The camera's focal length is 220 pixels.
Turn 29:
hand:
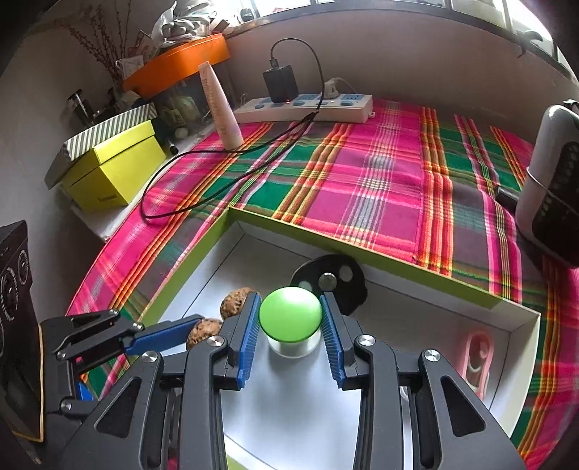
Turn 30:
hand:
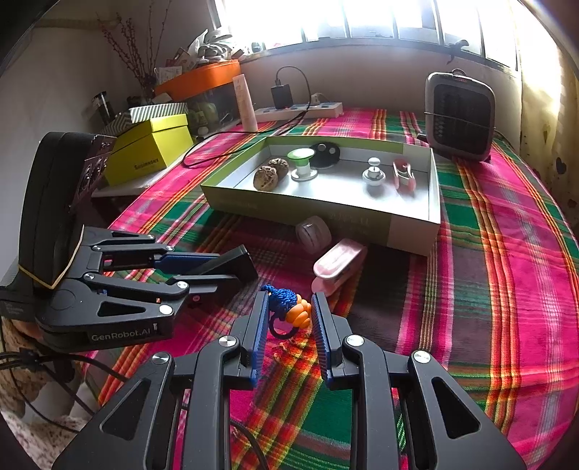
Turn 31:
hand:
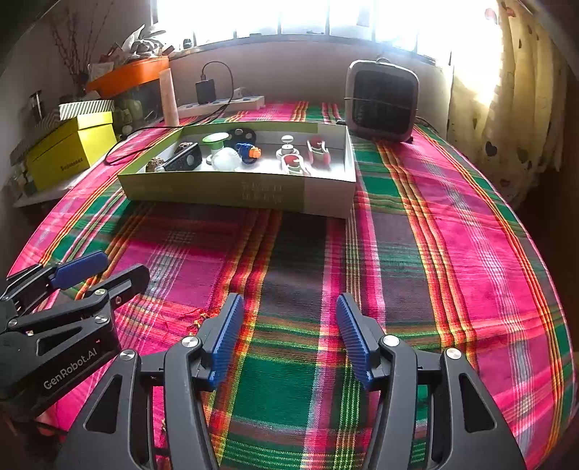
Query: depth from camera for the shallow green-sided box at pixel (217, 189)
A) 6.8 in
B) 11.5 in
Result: A
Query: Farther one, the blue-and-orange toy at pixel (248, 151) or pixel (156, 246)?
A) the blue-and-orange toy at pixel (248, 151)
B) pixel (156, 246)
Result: A
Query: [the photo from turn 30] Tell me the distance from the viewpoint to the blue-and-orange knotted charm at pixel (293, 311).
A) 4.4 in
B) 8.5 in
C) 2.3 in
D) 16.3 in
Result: A
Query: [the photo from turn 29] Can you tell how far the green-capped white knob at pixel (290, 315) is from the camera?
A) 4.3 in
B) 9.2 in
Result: A
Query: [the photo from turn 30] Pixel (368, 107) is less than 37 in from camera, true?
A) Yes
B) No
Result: A
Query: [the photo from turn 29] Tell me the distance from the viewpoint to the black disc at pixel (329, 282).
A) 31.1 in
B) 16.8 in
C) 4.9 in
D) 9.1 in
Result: C
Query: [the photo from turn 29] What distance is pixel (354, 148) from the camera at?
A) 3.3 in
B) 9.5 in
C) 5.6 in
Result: B
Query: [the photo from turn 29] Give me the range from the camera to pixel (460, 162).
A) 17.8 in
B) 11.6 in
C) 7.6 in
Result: C
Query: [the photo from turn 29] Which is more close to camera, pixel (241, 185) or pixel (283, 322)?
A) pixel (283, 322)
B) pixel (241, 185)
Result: A
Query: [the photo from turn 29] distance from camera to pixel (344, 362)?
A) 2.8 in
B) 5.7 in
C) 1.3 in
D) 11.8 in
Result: A
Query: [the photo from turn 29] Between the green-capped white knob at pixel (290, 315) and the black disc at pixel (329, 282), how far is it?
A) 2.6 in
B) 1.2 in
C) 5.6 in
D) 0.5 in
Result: B
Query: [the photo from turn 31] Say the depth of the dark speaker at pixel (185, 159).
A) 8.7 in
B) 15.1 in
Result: A
